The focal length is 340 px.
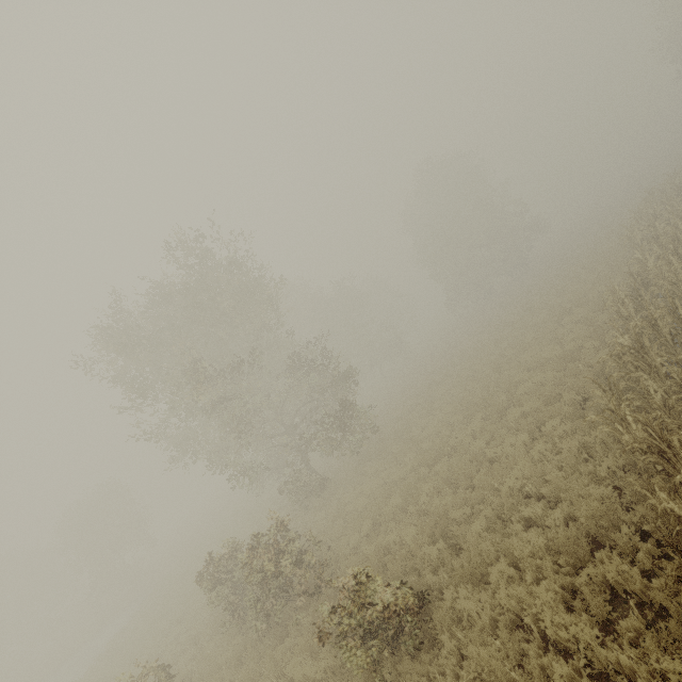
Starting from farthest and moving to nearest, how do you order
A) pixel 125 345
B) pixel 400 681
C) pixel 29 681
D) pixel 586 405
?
1. pixel 29 681
2. pixel 125 345
3. pixel 586 405
4. pixel 400 681

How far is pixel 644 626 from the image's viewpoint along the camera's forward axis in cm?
512

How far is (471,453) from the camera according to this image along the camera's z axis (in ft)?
41.2

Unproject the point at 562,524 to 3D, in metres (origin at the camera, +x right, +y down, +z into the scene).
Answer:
(4.68, 3.89, 7.21)

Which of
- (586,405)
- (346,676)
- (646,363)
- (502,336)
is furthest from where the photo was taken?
(502,336)

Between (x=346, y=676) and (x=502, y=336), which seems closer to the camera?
(x=346, y=676)

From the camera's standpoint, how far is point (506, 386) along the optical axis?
14875mm

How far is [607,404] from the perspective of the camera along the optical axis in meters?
8.21

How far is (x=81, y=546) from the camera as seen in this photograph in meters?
33.4

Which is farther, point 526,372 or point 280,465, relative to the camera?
point 280,465

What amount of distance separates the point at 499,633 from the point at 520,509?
3.07 meters

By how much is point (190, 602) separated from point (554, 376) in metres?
21.8

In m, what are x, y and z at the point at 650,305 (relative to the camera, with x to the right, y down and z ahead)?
(10.21, -1.18, 11.25)

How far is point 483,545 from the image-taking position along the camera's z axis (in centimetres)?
811

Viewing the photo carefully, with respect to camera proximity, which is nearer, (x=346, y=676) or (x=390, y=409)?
(x=346, y=676)

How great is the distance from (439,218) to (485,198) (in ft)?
19.9

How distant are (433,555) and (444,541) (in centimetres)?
70

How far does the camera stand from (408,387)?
29.8 meters

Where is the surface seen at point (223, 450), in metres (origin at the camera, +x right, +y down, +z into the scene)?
(-7.54, 7.00, 21.84)
